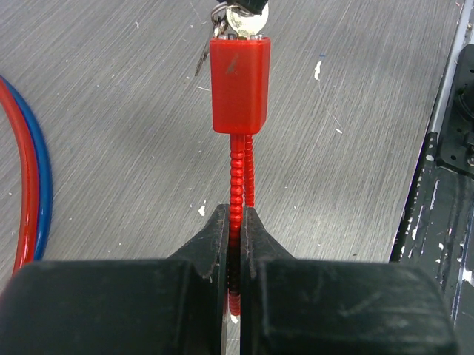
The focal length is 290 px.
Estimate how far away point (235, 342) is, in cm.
25.7
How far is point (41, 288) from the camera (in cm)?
3.3
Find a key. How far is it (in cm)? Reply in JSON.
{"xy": [246, 24], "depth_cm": 9.5}
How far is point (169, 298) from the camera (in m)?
0.033
